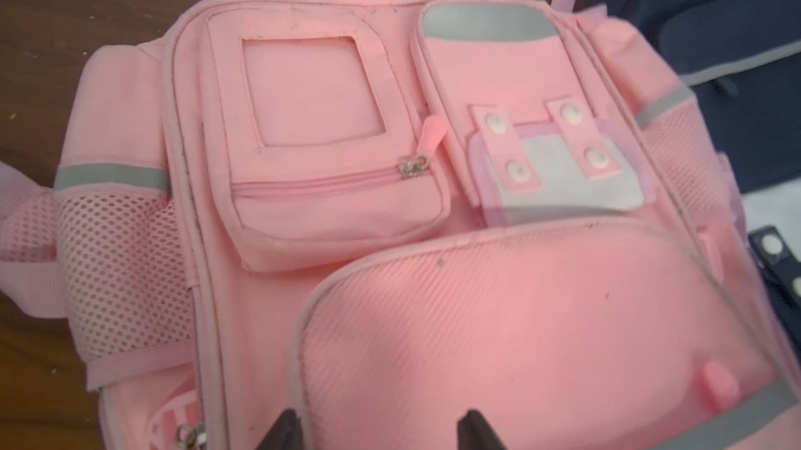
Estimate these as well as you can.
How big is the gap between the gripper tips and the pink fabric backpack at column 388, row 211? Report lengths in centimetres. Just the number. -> 8.7
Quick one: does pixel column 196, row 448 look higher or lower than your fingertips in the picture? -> lower
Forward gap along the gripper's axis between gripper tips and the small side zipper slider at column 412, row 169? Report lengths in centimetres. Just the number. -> 10.8
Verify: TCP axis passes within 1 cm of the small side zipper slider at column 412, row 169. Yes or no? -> no
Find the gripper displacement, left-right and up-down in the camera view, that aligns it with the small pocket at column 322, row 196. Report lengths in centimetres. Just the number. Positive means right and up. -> [-2.5, +1.4]
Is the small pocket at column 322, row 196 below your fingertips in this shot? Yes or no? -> no
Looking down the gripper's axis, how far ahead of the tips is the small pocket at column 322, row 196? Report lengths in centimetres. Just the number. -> 8.6
